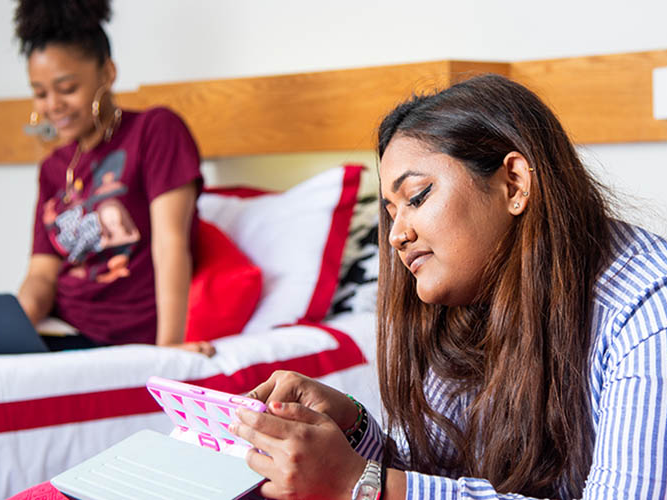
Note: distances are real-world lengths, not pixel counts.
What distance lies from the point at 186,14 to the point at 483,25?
3.03ft

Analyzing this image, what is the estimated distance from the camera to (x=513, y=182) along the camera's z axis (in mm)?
1078

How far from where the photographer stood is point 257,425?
3.22 feet

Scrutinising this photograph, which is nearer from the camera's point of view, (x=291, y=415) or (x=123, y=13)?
(x=291, y=415)

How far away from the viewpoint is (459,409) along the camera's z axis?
1228mm

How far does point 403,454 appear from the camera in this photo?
1286 millimetres

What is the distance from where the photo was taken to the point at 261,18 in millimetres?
2764

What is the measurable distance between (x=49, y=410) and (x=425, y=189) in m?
0.93

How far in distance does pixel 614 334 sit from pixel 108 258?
155cm

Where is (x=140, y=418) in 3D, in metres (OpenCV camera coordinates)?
(-0.34, 0.29, 1.85)

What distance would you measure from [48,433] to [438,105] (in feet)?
3.18

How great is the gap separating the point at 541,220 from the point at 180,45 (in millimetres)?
2052

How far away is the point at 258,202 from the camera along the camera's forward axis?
8.14 feet

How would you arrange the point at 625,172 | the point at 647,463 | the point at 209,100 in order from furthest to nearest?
the point at 209,100
the point at 625,172
the point at 647,463

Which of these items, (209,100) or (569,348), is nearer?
(569,348)

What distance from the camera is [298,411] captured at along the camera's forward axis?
102cm

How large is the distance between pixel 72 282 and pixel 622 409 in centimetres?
168

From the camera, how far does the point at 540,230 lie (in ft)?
3.44

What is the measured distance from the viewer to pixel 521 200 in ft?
3.51

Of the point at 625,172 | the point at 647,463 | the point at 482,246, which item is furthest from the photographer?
the point at 625,172

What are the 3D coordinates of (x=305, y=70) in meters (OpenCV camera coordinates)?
(-0.07, -0.46, 2.68)

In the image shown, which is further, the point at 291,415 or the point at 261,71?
the point at 261,71

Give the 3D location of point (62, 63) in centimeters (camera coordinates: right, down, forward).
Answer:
(-59, -40, 232)
